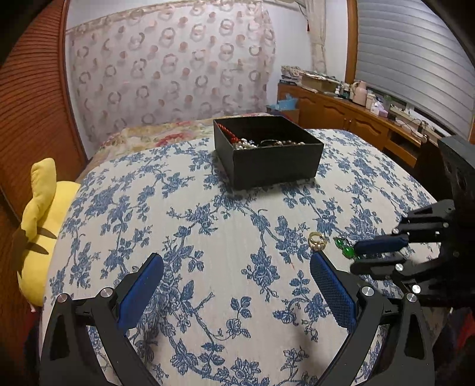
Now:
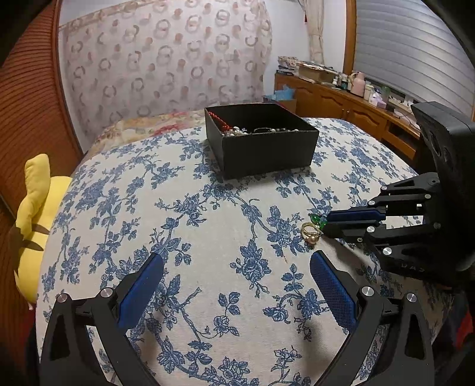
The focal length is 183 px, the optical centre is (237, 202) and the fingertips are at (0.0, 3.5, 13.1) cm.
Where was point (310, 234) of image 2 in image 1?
[316, 242]
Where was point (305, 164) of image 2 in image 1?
[310, 175]
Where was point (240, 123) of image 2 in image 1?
[248, 135]
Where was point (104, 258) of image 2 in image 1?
[117, 264]
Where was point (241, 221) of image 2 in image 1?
[251, 230]
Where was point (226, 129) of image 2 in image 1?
[235, 141]
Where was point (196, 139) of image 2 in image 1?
[204, 150]
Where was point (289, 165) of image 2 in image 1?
[295, 176]
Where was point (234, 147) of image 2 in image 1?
[244, 160]
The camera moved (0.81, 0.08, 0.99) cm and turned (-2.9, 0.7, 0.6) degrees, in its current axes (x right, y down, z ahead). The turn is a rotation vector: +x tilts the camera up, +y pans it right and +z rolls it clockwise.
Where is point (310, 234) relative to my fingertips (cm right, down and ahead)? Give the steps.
In image 1: (316, 242)
Lens distortion: small
Corrected for the turn = (316, 242) rotated by (2.9, -0.7, -0.6) degrees = (313, 231)
Disparity in x = 313 - 310 = 3 px, too small to triangulate
Depth: about 15.8 cm
Right of the camera: about 6.8 cm
Down from the camera: about 3.0 cm
Offset = (right, down, depth) - fingertips = (6.8, 3.0, 15.8) - (0.0, 3.5, 13.1) = (6.8, -0.5, 2.7) cm
Between the fingers? no
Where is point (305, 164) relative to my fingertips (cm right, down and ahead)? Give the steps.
In image 1: (310, 175)
Lens distortion: small
Corrected for the turn = (310, 175) rotated by (2.9, -0.7, -0.6) degrees = (308, 165)
Disparity in x = 308 - 305 = 3 px, too small to triangulate
Depth: about 24.1 cm
Right of the camera: about 9.6 cm
Down from the camera: about -5.4 cm
Offset = (right, down, depth) - fingertips = (9.6, -5.4, 24.1) - (0.0, 3.5, 13.1) = (9.6, -8.9, 11.0) cm
Between the fingers? no
